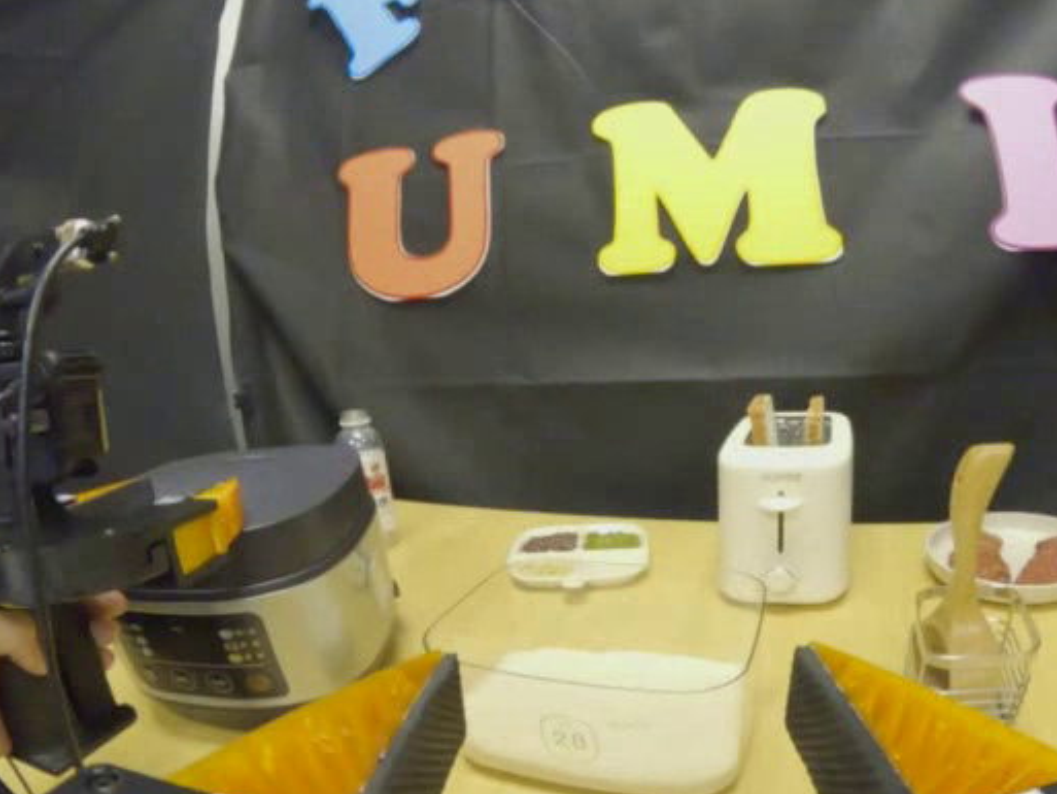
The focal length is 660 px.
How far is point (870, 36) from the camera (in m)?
0.814
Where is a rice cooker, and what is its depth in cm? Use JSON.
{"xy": [252, 640], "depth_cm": 37.0}
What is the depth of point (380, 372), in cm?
107.0
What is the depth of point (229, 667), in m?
0.367
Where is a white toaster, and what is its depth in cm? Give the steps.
Position in the image: (783, 485)
Edge pixels: (718, 508), (849, 508)
Size in pixels = 849 − 718 = 131 px
True size ≈ 12.5 cm
Depth = focal length × true size / size in pixels = 660 × 12.5 / 131 = 63.0 cm
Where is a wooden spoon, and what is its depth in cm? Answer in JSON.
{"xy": [959, 634], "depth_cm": 35.1}
